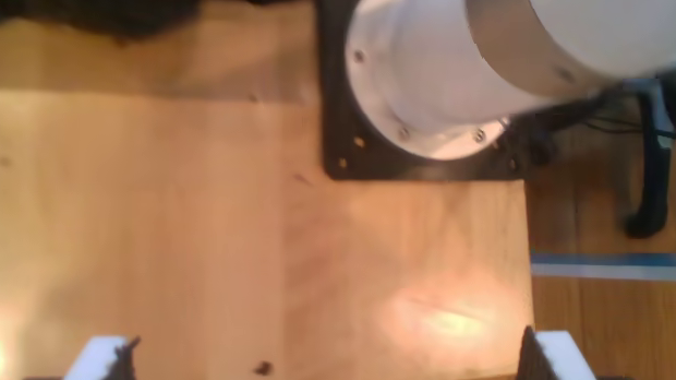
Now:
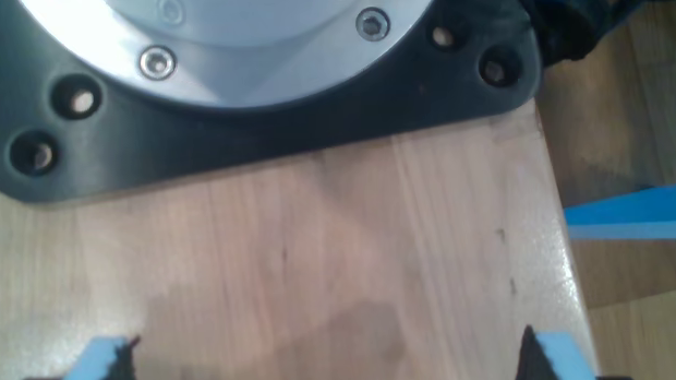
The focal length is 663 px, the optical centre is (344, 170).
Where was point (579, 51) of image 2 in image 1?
[543, 163]
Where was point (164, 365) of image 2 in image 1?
[372, 257]
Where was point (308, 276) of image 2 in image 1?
[430, 232]
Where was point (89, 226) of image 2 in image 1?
[353, 192]
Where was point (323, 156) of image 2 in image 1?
[443, 183]
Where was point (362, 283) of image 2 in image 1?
[450, 240]
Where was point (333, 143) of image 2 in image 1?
[456, 179]
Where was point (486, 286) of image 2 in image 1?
[495, 252]
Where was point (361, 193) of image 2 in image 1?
[455, 202]
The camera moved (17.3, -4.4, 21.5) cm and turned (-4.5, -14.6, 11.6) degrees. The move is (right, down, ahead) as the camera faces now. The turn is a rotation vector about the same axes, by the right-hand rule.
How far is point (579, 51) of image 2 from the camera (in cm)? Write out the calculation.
Match in image 1: (543, 163)
Lens distortion: small
With the camera's turn undone = (543, 163) rotated by (4.5, 14.6, -11.6) degrees = (736, 43)
Parallax in x = 736 - 579 = 157 px
Pixels from centre = 736 - 344 = 392 px
Depth = (focal length * move right - pixels from centre * move ahead) / parallax = (663 * 17.3 - 392 * 21.5) / 157 = (11469.9 - 8428) / 157 = 3041.9 / 157 = 19.4 cm
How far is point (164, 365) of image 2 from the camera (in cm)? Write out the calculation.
Match in image 1: (372, 257)
Lens distortion: small
With the camera's turn undone = (372, 257) rotated by (4.5, 14.6, -11.6) degrees = (558, 182)
Parallax in x = 558 - 164 = 394 px
Pixels from centre = 558 - 344 = 214 px
Depth = (focal length * move right - pixels from centre * move ahead) / parallax = (663 * 17.3 - 214 * 21.5) / 394 = (11469.9 - 4601) / 394 = 6868.9 / 394 = 17.4 cm
